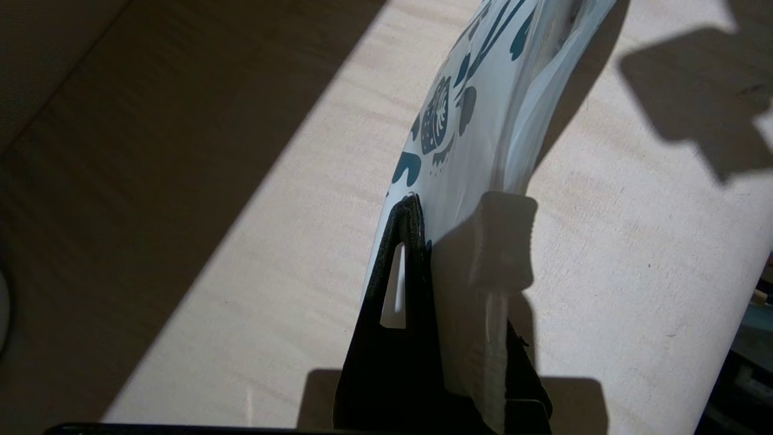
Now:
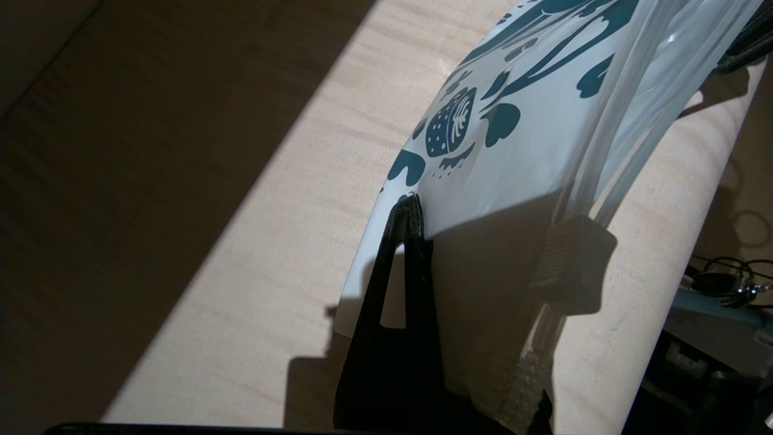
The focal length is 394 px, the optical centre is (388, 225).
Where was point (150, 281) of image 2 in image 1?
[163, 268]
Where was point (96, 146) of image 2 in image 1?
[120, 133]
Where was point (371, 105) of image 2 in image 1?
[394, 86]
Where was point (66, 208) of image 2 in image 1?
[90, 194]
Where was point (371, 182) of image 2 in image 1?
[391, 167]
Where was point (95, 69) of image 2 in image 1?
[123, 60]
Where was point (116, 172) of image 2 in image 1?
[137, 158]
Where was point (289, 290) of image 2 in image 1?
[301, 280]
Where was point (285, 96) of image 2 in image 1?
[305, 80]
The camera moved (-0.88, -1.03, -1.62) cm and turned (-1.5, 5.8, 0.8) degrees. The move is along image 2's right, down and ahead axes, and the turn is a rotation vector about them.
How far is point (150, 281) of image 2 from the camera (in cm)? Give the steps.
Same point in image 1: (163, 268)
Lens distortion: small
Corrected for the turn = (163, 268) rotated by (1.5, -5.8, -0.8) degrees = (108, 264)
Disparity in x = 108 − 150 = -42 px
Pixels from centre = 108 − 388 = -280 px
Depth = (focal length × move right − pixels from centre × move ahead) ÷ disparity = (394 × (-0.88) − (-280) × (-1.62)) ÷ (-42) = (-346.72 − 453.6) ÷ (-42) = -800.32 ÷ (-42) = 19.1 cm
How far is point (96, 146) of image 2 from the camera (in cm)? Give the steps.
Same point in image 1: (120, 133)
Lens distortion: small
Corrected for the turn = (120, 133) rotated by (1.5, -5.8, -0.8) degrees = (53, 119)
Disparity in x = 53 − 96 = -43 px
Pixels from centre = 53 − 388 = -335 px
Depth = (focal length × move right − pixels from centre × move ahead) ÷ disparity = (394 × (-0.88) − (-335) × (-1.62)) ÷ (-43) = (-346.72 − 542.7) ÷ (-43) = -889.42 ÷ (-43) = 20.7 cm
